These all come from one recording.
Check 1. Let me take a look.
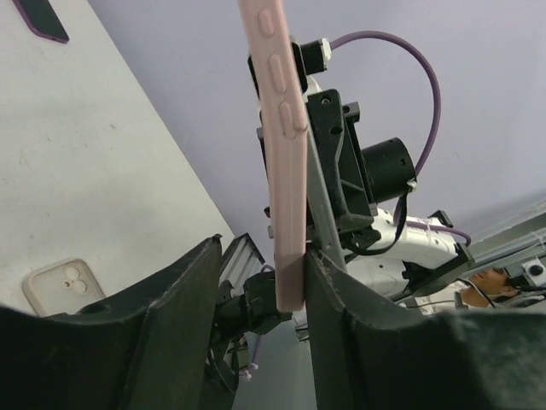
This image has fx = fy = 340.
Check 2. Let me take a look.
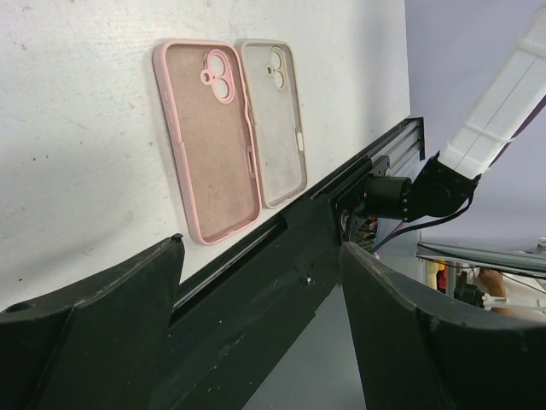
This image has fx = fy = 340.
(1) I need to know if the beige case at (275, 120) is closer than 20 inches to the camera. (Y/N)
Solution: Y
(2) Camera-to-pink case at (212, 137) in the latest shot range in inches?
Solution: 10.6 inches.
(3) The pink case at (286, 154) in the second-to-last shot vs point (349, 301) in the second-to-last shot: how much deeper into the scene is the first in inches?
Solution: 1.0 inches, approximately.
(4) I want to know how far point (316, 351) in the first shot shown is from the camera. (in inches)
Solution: 4.2 inches.
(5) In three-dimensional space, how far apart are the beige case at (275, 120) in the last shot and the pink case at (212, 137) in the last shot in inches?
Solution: Looks like 3.3 inches.
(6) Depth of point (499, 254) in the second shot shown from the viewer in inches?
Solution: About 27.7 inches.
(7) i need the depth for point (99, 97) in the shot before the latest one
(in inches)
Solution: Depth: 22.8 inches.
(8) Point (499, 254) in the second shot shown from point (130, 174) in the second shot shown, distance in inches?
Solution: Around 30.0 inches, point to point.
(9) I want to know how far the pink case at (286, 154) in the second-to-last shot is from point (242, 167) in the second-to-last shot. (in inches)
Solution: Looks like 27.8 inches.
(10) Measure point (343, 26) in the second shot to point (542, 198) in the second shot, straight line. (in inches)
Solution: ~21.7 inches
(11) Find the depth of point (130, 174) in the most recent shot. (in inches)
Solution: 8.7 inches from the camera.
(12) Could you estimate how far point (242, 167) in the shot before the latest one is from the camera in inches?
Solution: About 31.7 inches.
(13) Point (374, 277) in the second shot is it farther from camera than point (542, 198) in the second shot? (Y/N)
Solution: N
